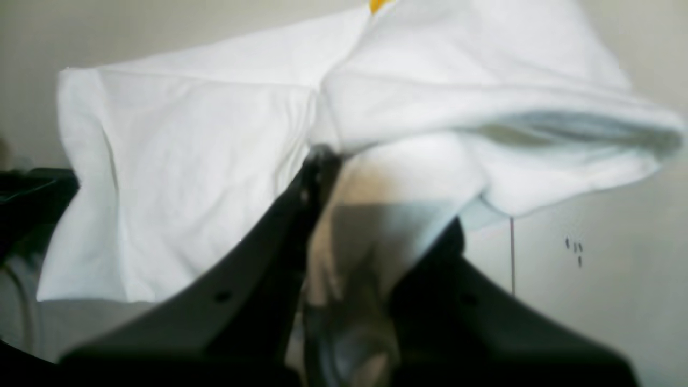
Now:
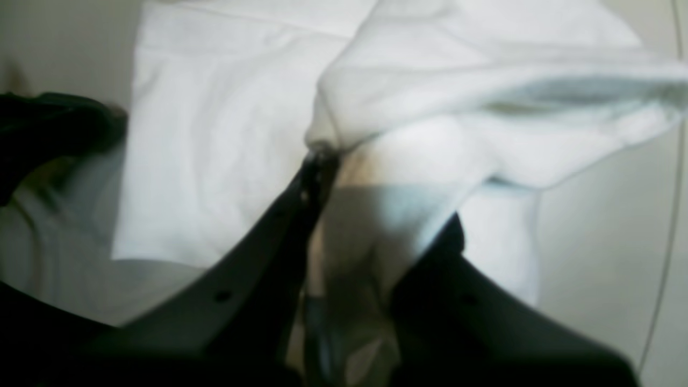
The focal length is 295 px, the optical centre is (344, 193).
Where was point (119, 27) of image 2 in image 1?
[52, 93]
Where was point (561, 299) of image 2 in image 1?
hidden
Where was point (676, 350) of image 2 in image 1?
[559, 314]
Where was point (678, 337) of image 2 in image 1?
[558, 302]
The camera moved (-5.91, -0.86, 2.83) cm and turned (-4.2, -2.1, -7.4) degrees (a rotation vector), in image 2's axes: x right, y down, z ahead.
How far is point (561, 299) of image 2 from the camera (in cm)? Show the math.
Match in image 1: hidden, so can't triangulate
Depth ~ 18.6 cm
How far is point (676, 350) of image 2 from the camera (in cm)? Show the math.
Match in image 1: (559, 314)
Lens distortion: too large to triangulate
Depth ~ 17.7 cm
